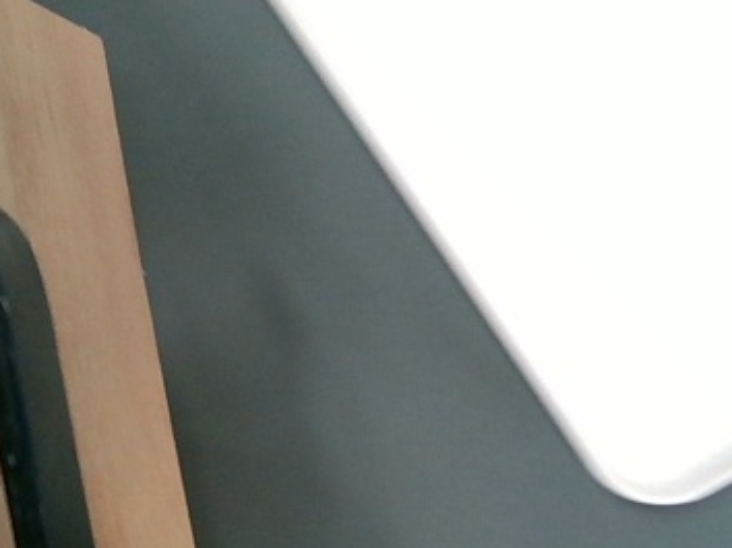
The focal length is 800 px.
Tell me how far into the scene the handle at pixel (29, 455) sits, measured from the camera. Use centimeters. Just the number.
12.0
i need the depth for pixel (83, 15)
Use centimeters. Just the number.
43.2
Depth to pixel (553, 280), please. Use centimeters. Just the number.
37.5
